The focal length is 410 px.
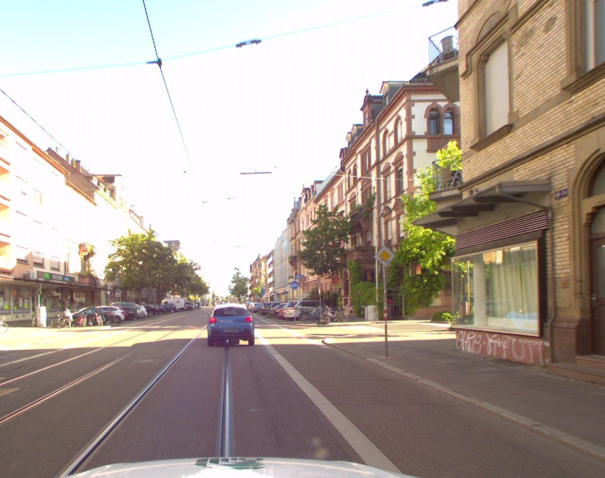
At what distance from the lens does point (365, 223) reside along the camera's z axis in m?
37.4

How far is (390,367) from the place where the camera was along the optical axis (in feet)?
32.0

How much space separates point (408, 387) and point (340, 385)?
1158mm

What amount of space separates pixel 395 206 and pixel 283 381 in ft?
88.2

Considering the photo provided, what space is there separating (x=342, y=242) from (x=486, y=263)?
3481 centimetres

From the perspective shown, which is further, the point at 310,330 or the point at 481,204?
the point at 310,330

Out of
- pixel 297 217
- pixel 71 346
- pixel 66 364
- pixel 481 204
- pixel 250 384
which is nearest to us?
pixel 250 384

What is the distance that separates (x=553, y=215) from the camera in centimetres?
970

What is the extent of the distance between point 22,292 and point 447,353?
3388 cm

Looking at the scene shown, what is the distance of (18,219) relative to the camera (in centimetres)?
3077

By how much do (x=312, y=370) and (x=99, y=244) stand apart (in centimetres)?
5153

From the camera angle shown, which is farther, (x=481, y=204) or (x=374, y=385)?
(x=481, y=204)

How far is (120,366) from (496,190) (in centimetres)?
917

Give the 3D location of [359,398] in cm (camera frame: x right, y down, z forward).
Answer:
(86, 247, 648)

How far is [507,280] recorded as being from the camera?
11899mm

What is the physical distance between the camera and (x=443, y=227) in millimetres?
13804

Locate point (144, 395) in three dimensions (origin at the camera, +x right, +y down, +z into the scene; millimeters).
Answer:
(-2695, 2616, 6423)

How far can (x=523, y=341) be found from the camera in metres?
10.1

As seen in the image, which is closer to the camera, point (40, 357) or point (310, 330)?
point (40, 357)

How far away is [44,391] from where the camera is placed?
6483mm

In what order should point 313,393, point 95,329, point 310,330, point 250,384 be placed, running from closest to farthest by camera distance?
point 313,393
point 250,384
point 310,330
point 95,329

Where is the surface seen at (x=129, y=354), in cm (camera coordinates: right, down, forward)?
(-525, 342, 1150)

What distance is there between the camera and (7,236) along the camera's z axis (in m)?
28.5
